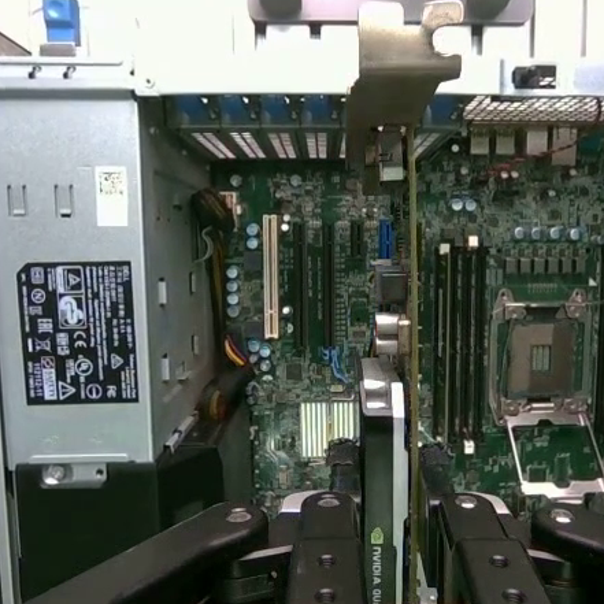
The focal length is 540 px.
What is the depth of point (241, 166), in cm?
37.8
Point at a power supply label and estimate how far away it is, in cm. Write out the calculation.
Pixel: (77, 333)
Opposite edges: (74, 264), (81, 403)
Span in the image = √((81 − 74)² + (403 − 264)²) = 139 px
Actual span ≈ 6.3 cm
Depth = focal length × actual span ÷ span in the image = 540 × 6.3 ÷ 139 = 24.5 cm
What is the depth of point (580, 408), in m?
0.402
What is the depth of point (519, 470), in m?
0.380
